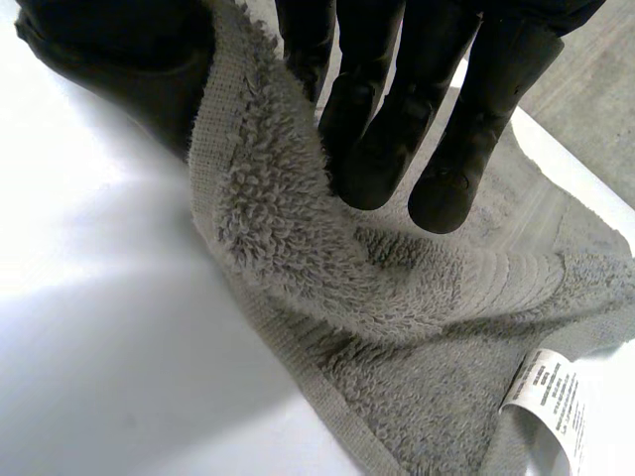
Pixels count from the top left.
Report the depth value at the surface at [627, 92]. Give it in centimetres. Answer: Around 52.8cm.
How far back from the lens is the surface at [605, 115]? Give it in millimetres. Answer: Around 548mm.
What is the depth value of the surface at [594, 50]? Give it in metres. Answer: Around 0.547m.
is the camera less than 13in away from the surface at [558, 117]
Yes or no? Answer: No.
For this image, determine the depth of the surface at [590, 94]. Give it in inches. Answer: Around 21.9in.
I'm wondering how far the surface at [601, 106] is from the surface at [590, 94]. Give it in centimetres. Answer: Around 2.3cm.
